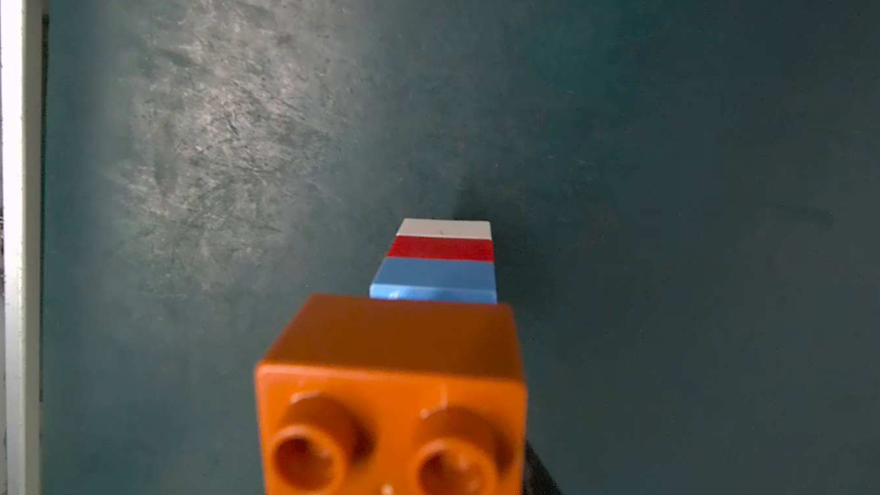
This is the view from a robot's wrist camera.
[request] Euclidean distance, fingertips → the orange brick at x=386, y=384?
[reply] ~48 millimetres
